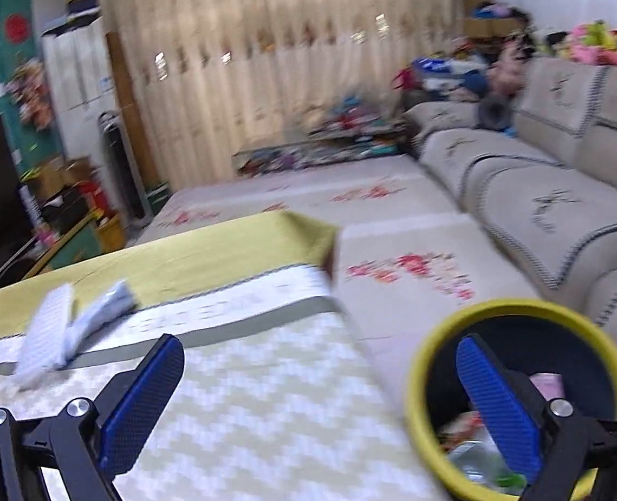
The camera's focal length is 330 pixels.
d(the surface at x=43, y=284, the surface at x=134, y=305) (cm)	20.2
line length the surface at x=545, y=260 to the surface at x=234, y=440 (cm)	97.9
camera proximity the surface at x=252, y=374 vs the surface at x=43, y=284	surface at x=252, y=374
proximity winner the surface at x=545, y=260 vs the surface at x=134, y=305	surface at x=134, y=305
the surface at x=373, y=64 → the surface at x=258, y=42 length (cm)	96.1
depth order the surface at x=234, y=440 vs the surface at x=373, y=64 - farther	surface at x=373, y=64
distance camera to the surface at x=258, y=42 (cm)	230.5
